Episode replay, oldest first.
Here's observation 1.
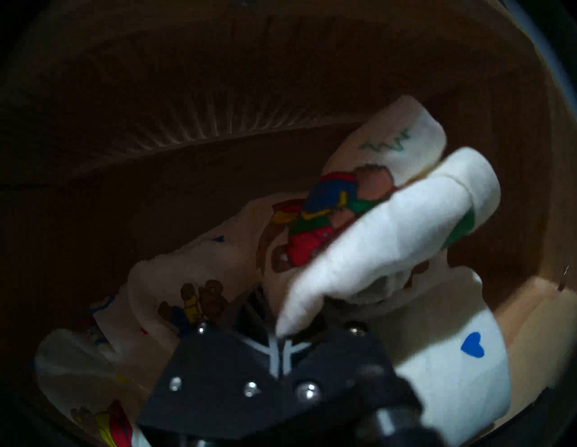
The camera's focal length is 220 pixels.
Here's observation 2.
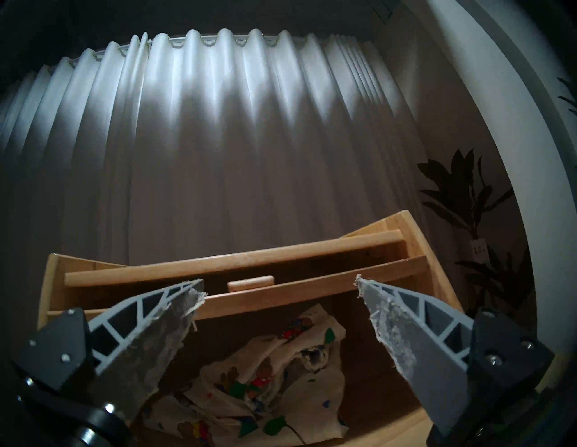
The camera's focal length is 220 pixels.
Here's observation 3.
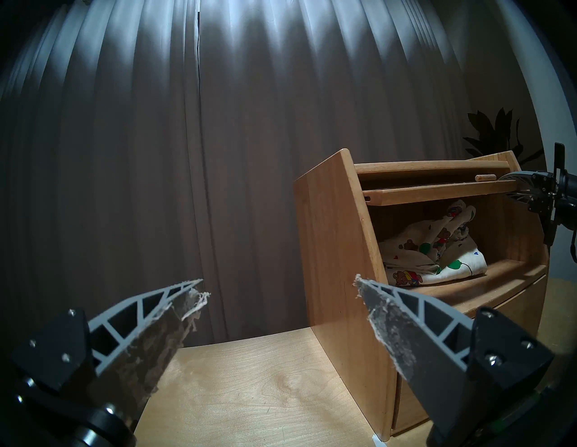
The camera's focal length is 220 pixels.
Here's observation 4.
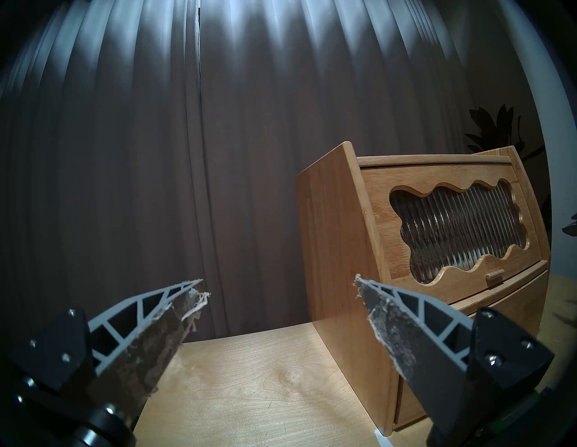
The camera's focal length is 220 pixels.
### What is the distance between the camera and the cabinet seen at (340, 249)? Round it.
About 33 centimeters

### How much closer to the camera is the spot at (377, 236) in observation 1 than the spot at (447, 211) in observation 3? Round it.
32 centimeters

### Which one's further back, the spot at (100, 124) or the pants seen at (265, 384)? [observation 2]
The spot at (100, 124)

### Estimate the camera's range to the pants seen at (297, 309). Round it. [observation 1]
About 8 centimeters

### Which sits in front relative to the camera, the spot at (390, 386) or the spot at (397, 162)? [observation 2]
The spot at (390, 386)

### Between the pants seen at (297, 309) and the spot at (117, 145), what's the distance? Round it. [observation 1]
About 17 centimeters

